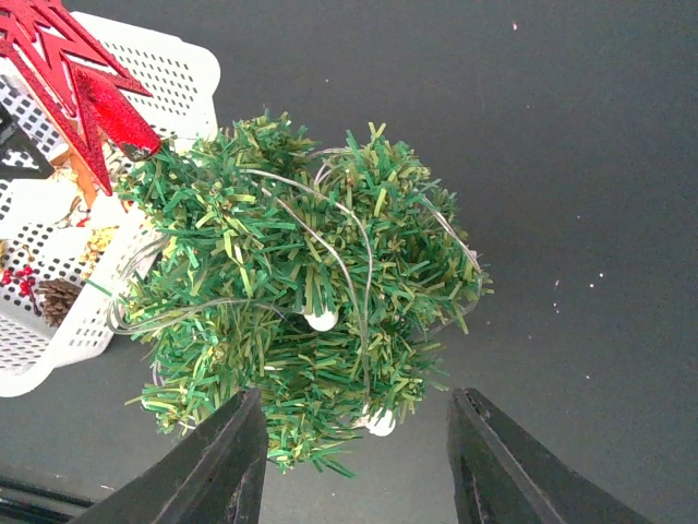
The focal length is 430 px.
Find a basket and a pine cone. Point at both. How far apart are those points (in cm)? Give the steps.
Basket: at (178, 71), depth ≈ 43.4 cm
Pine cone: at (59, 294), depth ≈ 42.1 cm
Gap across the image ≈ 25.4 cm
Depth gap = 43.4 − 42.1 = 1.3 cm
Total distance = √(gap across the image² + depth gap²) = √(25.4² + 1.3²) = 25.4 cm
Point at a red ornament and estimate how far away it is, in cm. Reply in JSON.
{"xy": [57, 79], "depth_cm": 10.6}
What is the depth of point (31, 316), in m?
0.452
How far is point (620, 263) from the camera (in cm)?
39.3
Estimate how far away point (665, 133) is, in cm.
42.6
